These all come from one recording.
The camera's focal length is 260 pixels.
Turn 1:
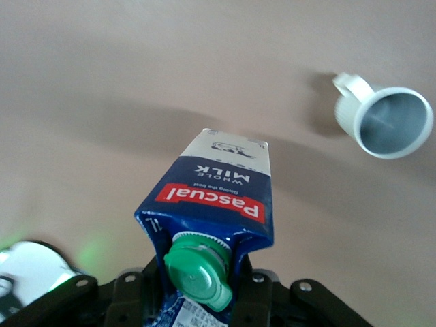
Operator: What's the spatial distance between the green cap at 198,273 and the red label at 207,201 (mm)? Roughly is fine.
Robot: I get 31 millimeters.
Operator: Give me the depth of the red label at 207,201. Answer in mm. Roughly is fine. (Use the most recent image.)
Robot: About 123 millimeters.
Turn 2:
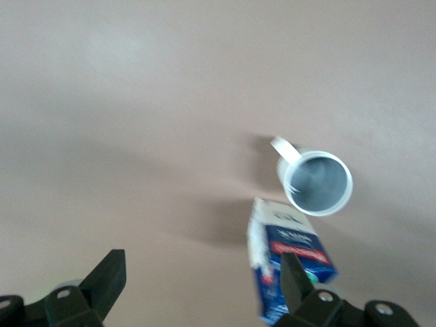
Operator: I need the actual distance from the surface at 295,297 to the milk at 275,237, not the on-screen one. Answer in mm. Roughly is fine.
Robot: 195 millimeters or so.
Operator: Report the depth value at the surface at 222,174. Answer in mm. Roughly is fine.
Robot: Roughly 443 millimeters from the viewpoint.
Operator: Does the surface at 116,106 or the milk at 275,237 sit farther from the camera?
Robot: My answer is the surface at 116,106.
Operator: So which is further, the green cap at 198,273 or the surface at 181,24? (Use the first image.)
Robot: The surface at 181,24 is deeper.
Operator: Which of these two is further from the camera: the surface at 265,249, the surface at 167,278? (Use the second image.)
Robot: My answer is the surface at 167,278.
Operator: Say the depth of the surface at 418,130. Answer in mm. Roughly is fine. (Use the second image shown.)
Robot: Roughly 406 millimeters from the viewpoint.
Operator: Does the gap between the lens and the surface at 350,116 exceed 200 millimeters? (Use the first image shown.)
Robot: yes
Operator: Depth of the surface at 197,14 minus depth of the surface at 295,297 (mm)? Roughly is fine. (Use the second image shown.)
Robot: Depth difference is 280 millimeters.
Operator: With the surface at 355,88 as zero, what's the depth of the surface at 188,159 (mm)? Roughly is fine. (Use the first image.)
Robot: That's about -148 millimeters.
